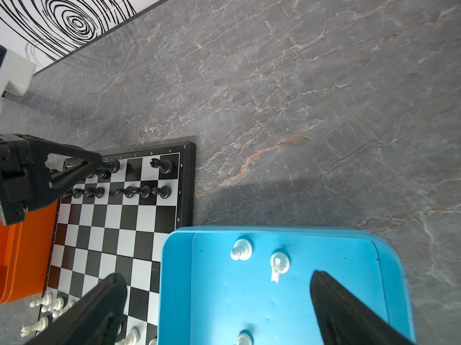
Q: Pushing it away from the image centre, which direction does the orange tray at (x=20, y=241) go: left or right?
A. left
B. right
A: A
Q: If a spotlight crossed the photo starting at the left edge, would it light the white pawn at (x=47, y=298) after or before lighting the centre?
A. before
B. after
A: A
